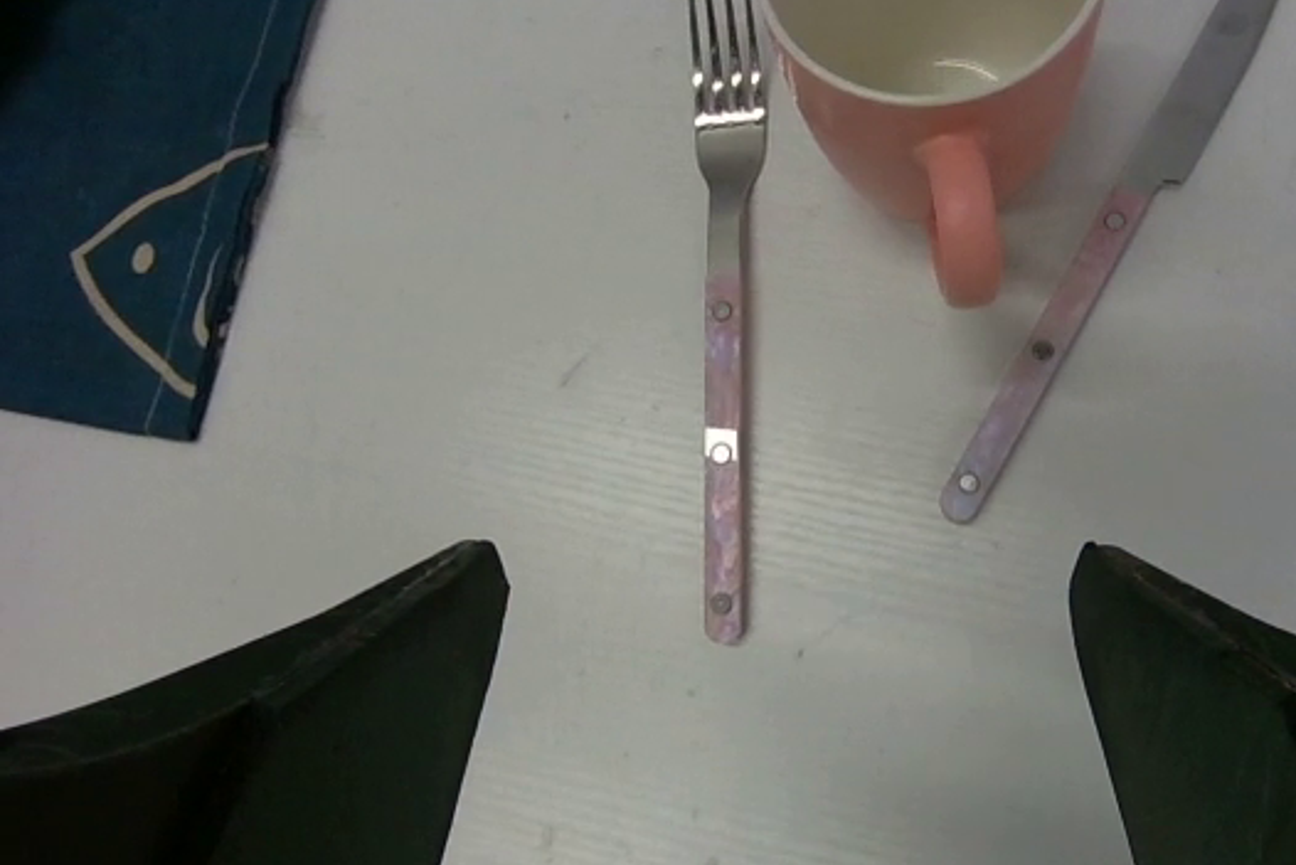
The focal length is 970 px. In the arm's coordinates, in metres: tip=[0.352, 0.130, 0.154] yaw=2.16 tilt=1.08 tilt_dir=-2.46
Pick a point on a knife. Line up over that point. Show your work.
Knife: pixel (1186, 121)
Spot straight below the gripper: (875, 599)
Error right in the picture ≈ 0.100 m
Error up in the picture ≈ 0.145 m
Picture right, in the arm's axes = (cos(yaw), sin(yaw)) = (cos(2.16), sin(2.16)) = (-0.556, 0.831)
Picture up, in the arm's axes = (-sin(yaw), cos(yaw)) = (-0.831, -0.556)
Move = error right × picture right + error up × picture up = 0.100 × (-0.556, 0.831) + 0.145 × (-0.831, -0.556) = (-0.176, 0.002) m
Target = tip + move = (0.352, 0.130) + (-0.176, 0.002) = (0.176, 0.132) m
Length of the move = √((-0.176)² + 0.002²) = 0.176 m
Lined up to begin with (within 0.02 m)? 0.176 ≥ 0.02, so no
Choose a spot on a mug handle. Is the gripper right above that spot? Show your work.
Mug handle: pixel (967, 240)
Spot straight below the gripper: (875, 599)
Error right in the picture ≈ 0.031 m
Error up in the picture ≈ 0.075 m
Picture right, in the arm's axes = (cos(yaw), sin(yaw)) = (cos(2.16), sin(2.16)) = (-0.556, 0.831)
Picture up, in the arm's axes = (-sin(yaw), cos(yaw)) = (-0.831, -0.556)
Move = error right × picture right + error up × picture up = 0.031 × (-0.556, 0.831) + 0.075 × (-0.831, -0.556) = (-0.080, -0.016) m
Target = tip + move = (0.352, 0.130) + (-0.080, -0.016) = (0.272, 0.114) m
Length of the move = √((-0.080)² + (-0.016)²) = 0.082 m
Lined up (within 0.02 m)? 0.082 ≥ 0.02, so no
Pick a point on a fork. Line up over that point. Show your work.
Fork: pixel (730, 85)
Spot straight below the gripper: (875, 599)
Error right in the picture ≈ -0.045 m
Error up in the picture ≈ 0.172 m
Picture right, in the arm's axes = (cos(yaw), sin(yaw)) = (cos(2.16), sin(2.16)) = (-0.556, 0.831)
Picture up, in the arm's axes = (-sin(yaw), cos(yaw)) = (-0.831, -0.556)
Move = error right × picture right + error up × picture up = -0.045 × (-0.556, 0.831) + 0.172 × (-0.831, -0.556) = (-0.118, -0.133) m
Target = tip + move = (0.352, 0.130) + (-0.118, -0.133) = (0.234, -0.003) m
Length of the move = √((-0.118)² + (-0.133)²) = 0.178 m
Lined up to begin with (within 0.02 m)? 0.178 ≥ 0.02, so no
